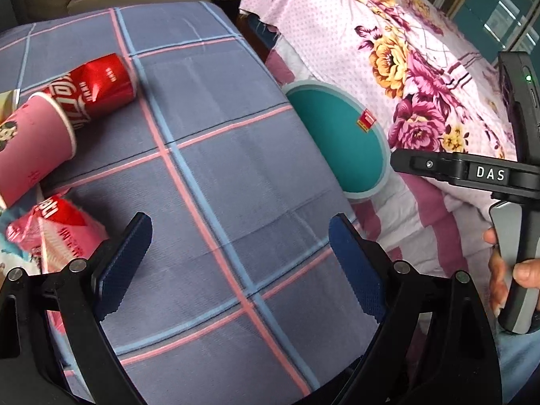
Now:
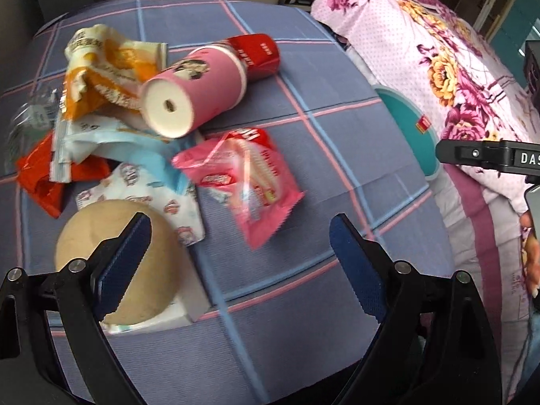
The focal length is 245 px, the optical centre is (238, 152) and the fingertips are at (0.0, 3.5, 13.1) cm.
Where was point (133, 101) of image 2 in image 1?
out of view
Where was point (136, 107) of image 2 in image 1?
out of view
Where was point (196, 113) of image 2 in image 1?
[2, 190]
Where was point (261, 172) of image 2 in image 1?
[59, 255]
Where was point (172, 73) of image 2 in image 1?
out of view
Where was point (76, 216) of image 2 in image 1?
out of view
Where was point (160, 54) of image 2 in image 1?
[11, 104]
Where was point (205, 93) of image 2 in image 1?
[9, 165]
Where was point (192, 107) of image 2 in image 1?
out of view
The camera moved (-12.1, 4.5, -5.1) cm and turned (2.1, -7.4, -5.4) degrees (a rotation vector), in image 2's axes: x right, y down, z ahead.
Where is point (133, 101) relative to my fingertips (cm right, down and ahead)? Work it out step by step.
Same point in image 1: out of view, so can't triangulate
Depth by eye ≈ 19.4 cm
Right of the camera ≈ -9.1 cm
Down from the camera ≈ -4.4 cm
Offset = (right, down, depth) - fingertips = (-9.1, -4.4, 19.4) - (0.0, 3.5, 13.1) = (-9.1, -7.9, 6.3) cm
Between the fingers? no
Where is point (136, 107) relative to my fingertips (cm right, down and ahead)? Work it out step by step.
Same point in image 1: out of view, so can't triangulate
Depth by eye ≈ 19.7 cm
Right of the camera ≈ -8.8 cm
Down from the camera ≈ -3.9 cm
Offset = (right, down, depth) - fingertips = (-8.8, -3.9, 19.7) - (0.0, 3.5, 13.1) = (-8.8, -7.4, 6.6) cm
Between the fingers? no
